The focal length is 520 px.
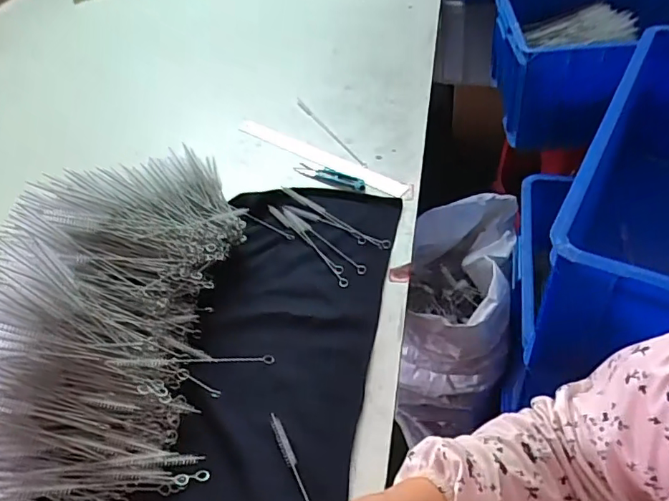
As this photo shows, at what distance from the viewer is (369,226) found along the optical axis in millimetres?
676

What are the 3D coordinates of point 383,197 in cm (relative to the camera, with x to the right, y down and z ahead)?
(6.9, -7.4, 73.7)

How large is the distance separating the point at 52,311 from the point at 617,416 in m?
0.454

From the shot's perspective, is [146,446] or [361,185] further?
[361,185]

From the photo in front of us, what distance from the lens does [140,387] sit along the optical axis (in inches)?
18.96

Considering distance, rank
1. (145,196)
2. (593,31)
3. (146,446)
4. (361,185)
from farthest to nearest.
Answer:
(593,31) > (361,185) > (145,196) > (146,446)

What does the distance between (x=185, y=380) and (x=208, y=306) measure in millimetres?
105

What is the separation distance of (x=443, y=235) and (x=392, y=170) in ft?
0.885

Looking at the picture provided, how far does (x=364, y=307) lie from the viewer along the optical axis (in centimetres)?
58.4

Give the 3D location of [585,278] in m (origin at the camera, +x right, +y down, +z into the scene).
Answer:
(0.261, 0.029, 0.544)

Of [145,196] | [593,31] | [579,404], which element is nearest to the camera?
[579,404]

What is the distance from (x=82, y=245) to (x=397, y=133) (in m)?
0.527

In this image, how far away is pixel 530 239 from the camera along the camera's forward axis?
91.8 cm

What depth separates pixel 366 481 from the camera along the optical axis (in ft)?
1.487

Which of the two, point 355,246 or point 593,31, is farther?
point 593,31

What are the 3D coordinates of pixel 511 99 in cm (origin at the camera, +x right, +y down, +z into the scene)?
(37.1, -31.8, 110.1)

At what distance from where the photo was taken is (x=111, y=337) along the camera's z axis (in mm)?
492

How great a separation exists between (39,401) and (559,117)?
103.0cm

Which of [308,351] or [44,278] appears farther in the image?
[308,351]

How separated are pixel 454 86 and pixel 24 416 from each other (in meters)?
1.601

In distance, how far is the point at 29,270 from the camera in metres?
0.479

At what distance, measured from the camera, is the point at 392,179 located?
2.540 ft

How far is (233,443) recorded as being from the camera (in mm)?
488
